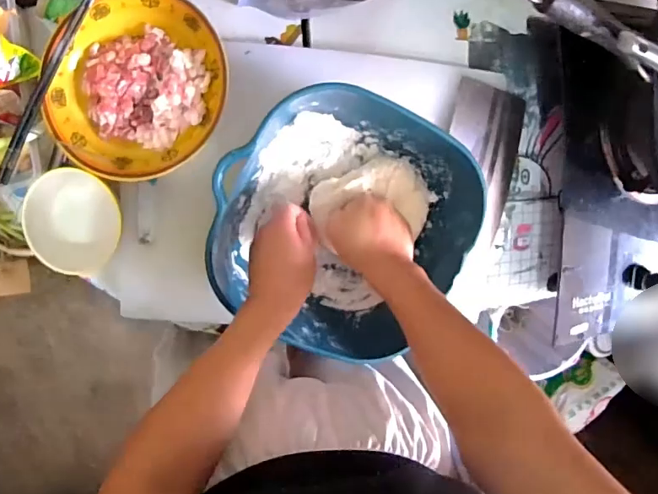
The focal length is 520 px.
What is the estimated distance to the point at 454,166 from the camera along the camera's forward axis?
53.8cm

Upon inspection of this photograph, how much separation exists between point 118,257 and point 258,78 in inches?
10.02

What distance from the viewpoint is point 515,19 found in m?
0.582

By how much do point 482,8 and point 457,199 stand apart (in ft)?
0.800

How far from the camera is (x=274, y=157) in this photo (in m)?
0.550

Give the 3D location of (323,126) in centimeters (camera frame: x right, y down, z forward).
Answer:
(-0.6, -13.0, 55.3)

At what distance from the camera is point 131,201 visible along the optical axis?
0.544 meters

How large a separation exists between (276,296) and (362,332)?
16.6 cm

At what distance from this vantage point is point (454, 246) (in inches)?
21.62

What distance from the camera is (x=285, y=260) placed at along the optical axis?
18.18 inches

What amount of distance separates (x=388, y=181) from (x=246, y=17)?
23.7 cm

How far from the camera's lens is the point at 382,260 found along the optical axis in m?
0.485

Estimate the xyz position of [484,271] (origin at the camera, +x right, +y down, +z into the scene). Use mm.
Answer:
(202, 34, 659)

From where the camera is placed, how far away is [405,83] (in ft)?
1.832

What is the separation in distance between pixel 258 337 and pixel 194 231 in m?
0.203

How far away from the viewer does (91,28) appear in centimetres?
44.5

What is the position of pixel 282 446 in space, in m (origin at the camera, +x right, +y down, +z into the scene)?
(-0.036, 0.164, 0.405)
